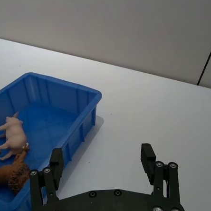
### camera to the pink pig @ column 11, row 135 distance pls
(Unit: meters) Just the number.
0.311

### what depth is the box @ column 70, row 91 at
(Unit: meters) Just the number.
0.374

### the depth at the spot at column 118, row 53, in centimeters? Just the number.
57.1

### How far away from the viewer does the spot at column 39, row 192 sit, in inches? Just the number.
5.1

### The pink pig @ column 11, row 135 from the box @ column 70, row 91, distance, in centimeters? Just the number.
13.5

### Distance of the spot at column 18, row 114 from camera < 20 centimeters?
No

